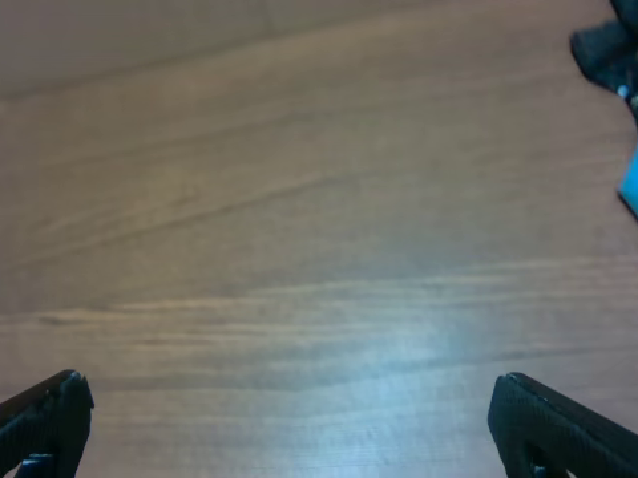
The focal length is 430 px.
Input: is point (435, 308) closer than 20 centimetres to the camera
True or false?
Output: false
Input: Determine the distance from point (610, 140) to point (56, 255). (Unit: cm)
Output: approx. 57.1 centimetres
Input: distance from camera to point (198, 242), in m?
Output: approx. 0.435 metres
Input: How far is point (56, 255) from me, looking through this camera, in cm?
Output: approx. 46.2 centimetres
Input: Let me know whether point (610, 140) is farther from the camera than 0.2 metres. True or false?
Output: true
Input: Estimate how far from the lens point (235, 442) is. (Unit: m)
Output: approx. 0.333 metres
